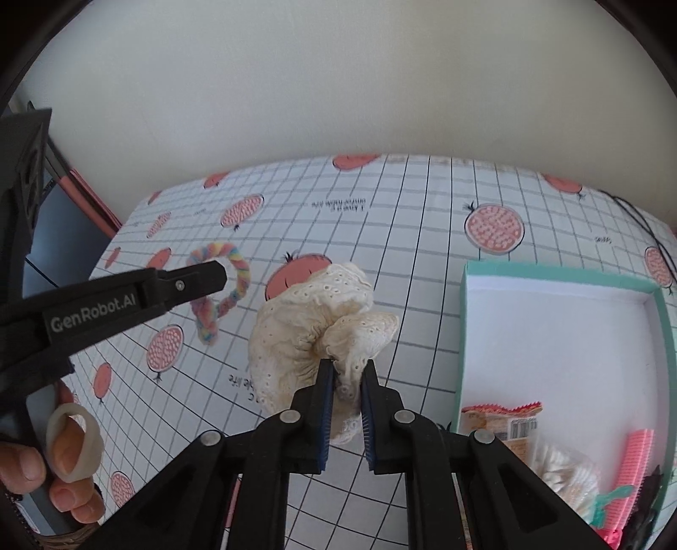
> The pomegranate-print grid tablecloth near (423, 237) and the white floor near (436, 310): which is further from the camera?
The pomegranate-print grid tablecloth
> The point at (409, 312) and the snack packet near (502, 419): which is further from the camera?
The point at (409, 312)
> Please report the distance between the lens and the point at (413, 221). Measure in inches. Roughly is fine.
9 in
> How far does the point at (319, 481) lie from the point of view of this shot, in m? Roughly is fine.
0.15 m
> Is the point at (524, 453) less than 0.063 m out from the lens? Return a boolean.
False
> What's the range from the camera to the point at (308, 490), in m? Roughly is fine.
0.14 m
